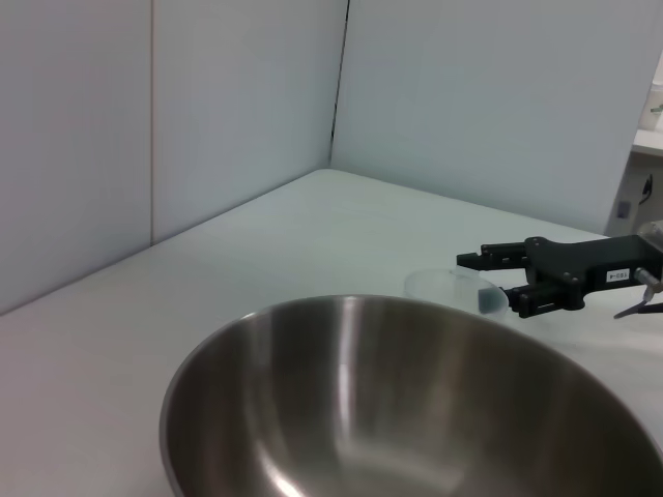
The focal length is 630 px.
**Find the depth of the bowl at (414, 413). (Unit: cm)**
38.6 cm

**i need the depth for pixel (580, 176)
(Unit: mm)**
806 mm

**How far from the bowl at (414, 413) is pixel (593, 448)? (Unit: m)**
0.104 m

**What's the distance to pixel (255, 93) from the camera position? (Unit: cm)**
72.4 cm

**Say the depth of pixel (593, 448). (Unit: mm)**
318 mm

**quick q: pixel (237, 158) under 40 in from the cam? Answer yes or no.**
yes

